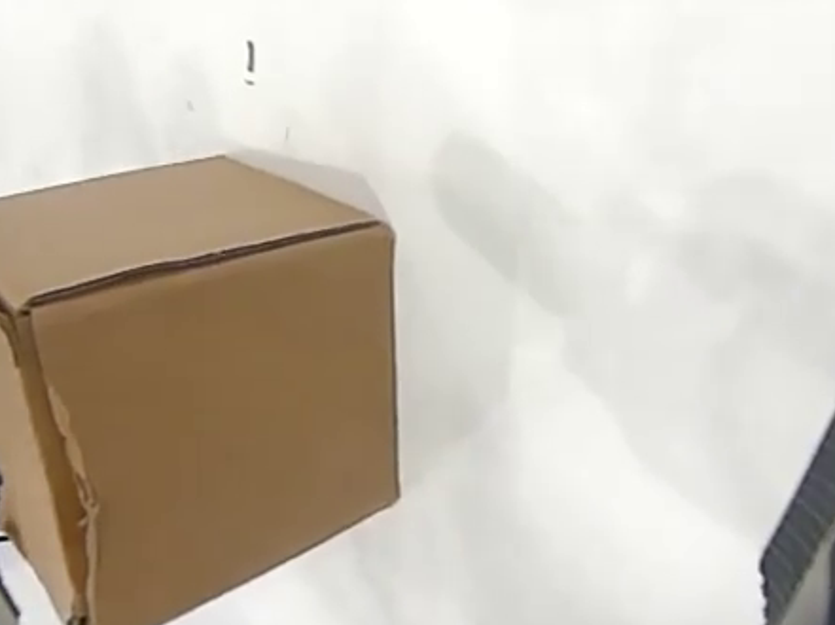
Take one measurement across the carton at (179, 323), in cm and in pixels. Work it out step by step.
True size ≈ 10.3 cm
Opposite edges: (135, 171), (253, 578)
Size in pixels = √((253 - 135)² + (578 - 171)²) = 424 px
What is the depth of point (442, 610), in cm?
23.3
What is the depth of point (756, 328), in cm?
14.1
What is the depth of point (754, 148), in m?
0.134
